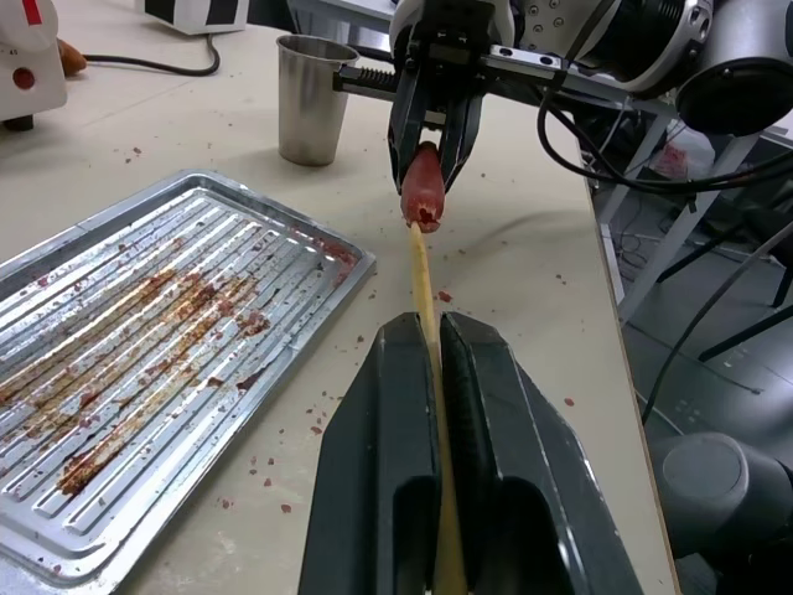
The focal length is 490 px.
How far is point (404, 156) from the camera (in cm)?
20.9
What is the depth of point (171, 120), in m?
0.41
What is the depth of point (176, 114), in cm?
41.6
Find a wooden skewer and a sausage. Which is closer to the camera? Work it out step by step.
Wooden skewer: at (424, 291), depth ≈ 12.9 cm
Sausage: at (421, 191), depth ≈ 17.8 cm
Depths: 12.9 < 17.8
Answer: wooden skewer
